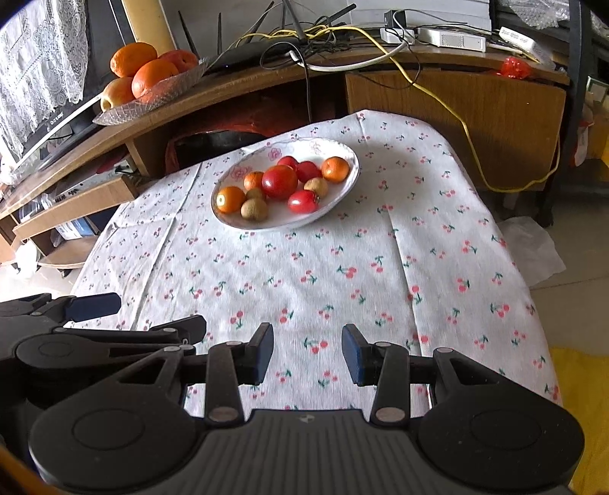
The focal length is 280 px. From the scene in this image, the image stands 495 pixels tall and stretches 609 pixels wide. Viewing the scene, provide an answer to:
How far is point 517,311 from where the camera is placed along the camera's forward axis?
18.7 centimetres

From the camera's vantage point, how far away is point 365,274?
25.2 cm

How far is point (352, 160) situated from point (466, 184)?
138mm

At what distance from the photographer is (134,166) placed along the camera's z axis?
1.561 feet

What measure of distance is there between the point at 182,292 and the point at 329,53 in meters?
0.414

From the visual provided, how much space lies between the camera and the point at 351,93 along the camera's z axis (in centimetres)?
38.2

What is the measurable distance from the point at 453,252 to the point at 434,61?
324 millimetres

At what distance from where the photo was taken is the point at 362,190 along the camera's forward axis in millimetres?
324

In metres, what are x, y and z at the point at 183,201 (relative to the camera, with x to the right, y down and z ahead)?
(-0.193, -0.097, 0.407)

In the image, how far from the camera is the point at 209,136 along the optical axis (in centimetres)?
50.9

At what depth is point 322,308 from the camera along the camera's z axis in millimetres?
240

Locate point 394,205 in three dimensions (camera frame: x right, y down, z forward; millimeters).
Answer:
(96, -64, 295)

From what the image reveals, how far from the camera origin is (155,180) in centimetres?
49.0

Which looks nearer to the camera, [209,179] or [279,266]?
[279,266]

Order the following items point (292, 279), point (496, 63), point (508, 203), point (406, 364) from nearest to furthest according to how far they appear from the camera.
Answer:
point (406, 364)
point (292, 279)
point (496, 63)
point (508, 203)

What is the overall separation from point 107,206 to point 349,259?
1.707 feet

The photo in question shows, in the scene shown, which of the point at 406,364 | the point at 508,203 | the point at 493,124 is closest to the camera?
the point at 406,364

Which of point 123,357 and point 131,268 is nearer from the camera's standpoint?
point 123,357

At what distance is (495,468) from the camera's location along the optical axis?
0.034 meters

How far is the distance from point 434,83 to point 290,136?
25.0 centimetres

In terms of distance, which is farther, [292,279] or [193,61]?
[193,61]

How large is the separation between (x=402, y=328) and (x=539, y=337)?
12.3cm

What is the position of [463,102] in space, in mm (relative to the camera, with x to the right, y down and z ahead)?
(256, -264, 355)
